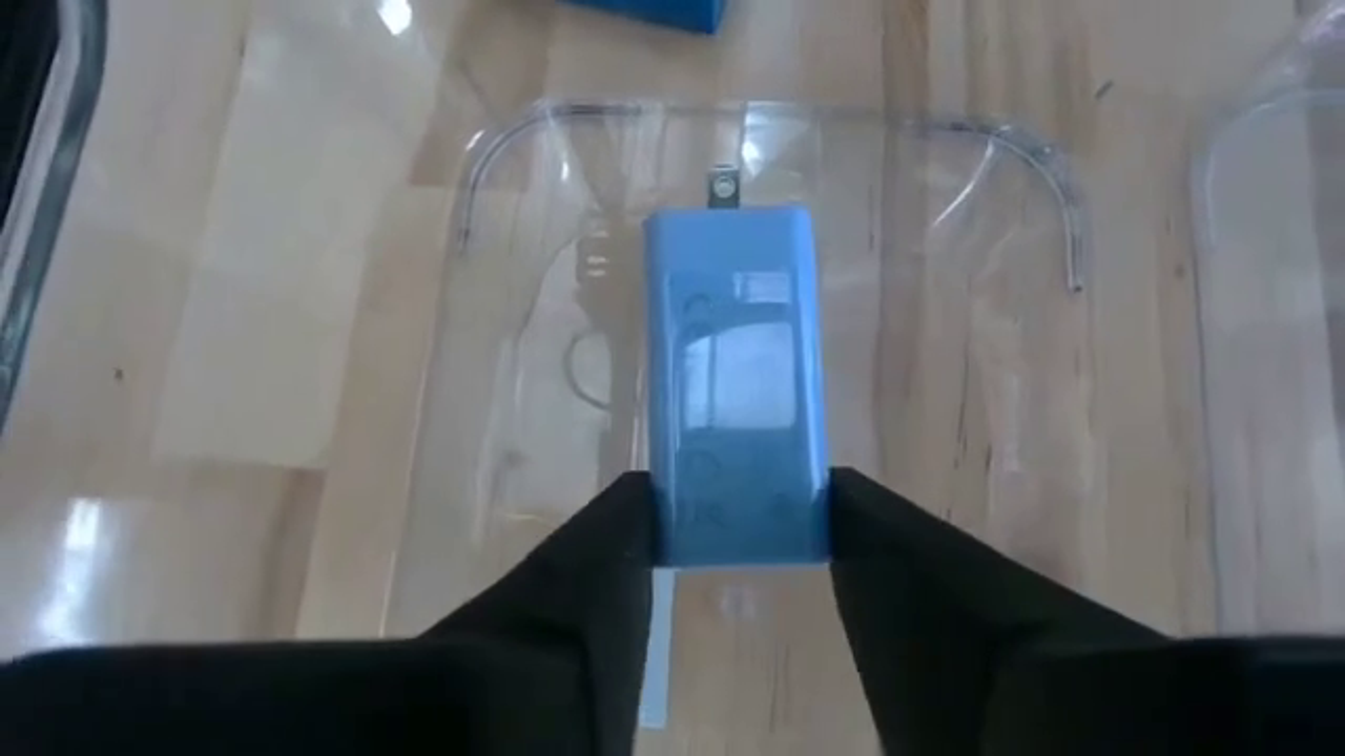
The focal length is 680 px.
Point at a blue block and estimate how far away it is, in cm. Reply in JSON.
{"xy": [730, 259], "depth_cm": 10.4}
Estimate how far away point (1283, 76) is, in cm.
15.5
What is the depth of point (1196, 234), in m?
0.149
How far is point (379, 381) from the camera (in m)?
0.153
